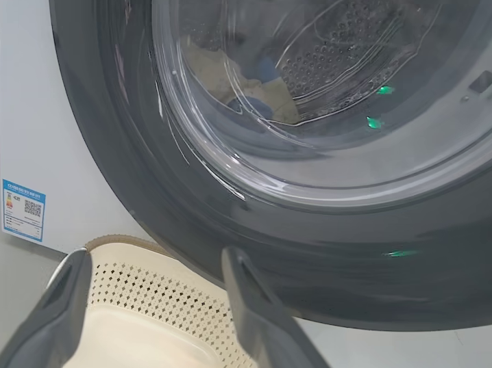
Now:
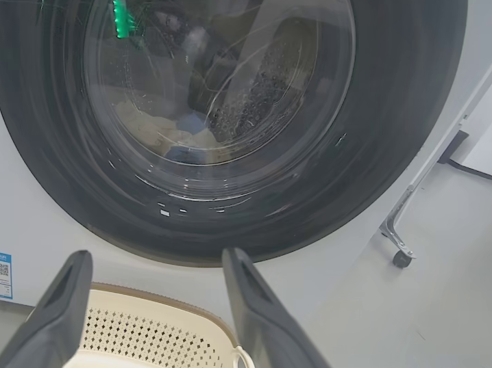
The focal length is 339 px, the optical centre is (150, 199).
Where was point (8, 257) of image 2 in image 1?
[42, 197]
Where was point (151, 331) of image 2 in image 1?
[176, 293]
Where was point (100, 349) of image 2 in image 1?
[126, 305]
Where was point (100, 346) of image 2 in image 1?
[126, 302]
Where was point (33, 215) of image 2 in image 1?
[75, 155]
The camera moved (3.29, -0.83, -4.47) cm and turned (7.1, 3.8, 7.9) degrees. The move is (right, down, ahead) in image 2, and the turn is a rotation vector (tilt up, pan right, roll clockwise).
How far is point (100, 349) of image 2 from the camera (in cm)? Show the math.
In image 1: (126, 305)
Lens distortion: small
Corrected for the turn = (126, 305) rotated by (-7.1, -3.8, -7.9) degrees = (120, 358)
Shift in x = 120 - 100 = 20 px
Pixels from centre = 120 - 150 = -30 px
Depth = (focal length × move right - pixels from centre × move ahead) / shift = (339 × 3.29 - (-30) × (-4.47)) / 20 = (1115.31 - 134.1) / 20 = 981.21 / 20 = 49.1 cm
